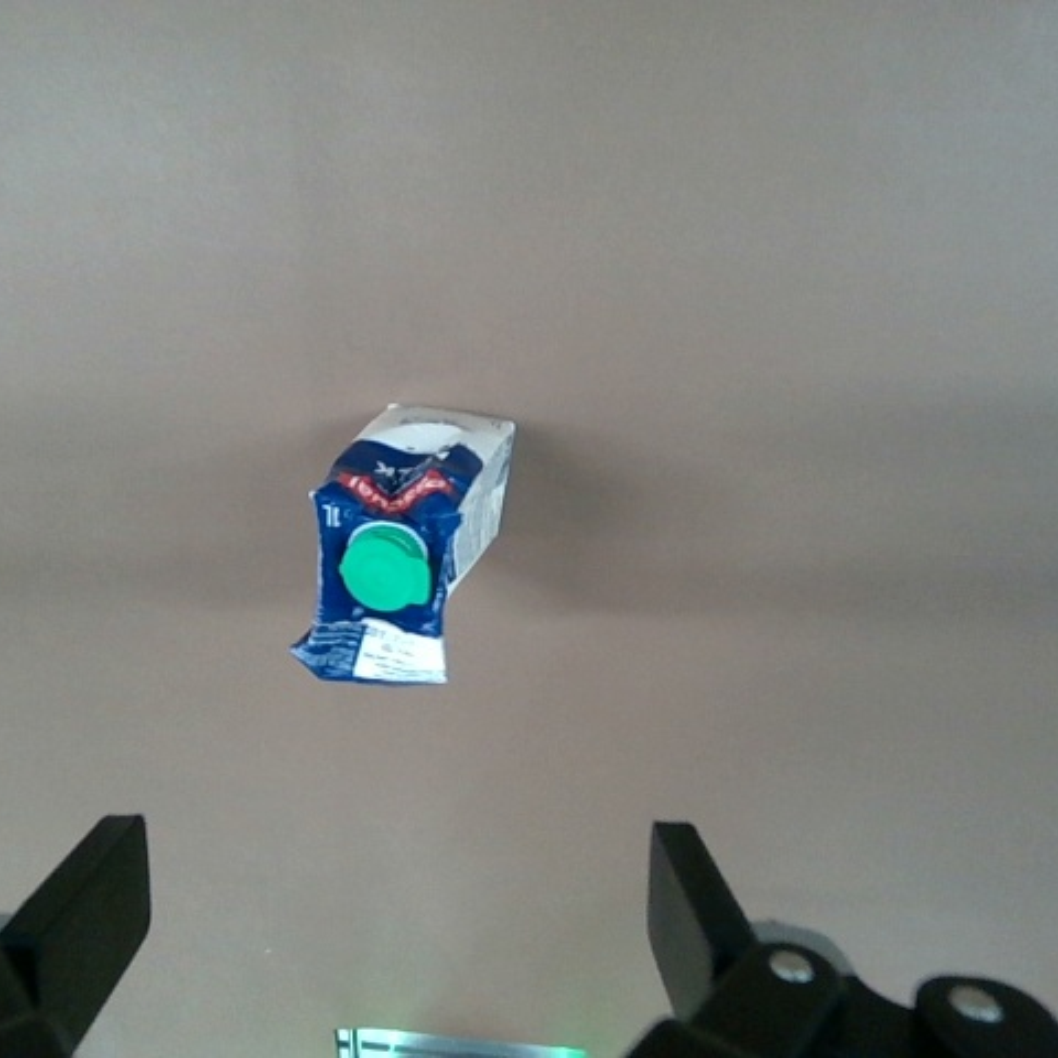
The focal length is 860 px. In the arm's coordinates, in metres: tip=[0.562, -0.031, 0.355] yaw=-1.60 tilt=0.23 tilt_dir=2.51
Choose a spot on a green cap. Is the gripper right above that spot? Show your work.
Green cap: at (386, 556)
Going straight down, the gripper lands at: (519, 454)
Offset right in the picture: about -0.038 m
Offset up in the picture: about 0.002 m
Picture right, in the arm's axes = (cos(yaw), sin(yaw)) = (cos(-1.60), sin(-1.60)) = (-0.029, -1.000)
Picture up, in the arm's axes = (-sin(yaw), cos(yaw)) = (1.000, -0.029)
Move = offset right * picture right + offset up * picture up = -0.038 * (-0.029, -1.000) + 0.002 * (1.000, -0.029) = (0.003, 0.038) m
New position = tip + move = (0.562, -0.031) + (0.003, 0.038) = (0.565, 0.007) m
Distance to move = sqrt(0.003^2 + 0.038^2) = 0.038 m
Lined up (within 0.02 m)? 0.038 >= 0.02, so no
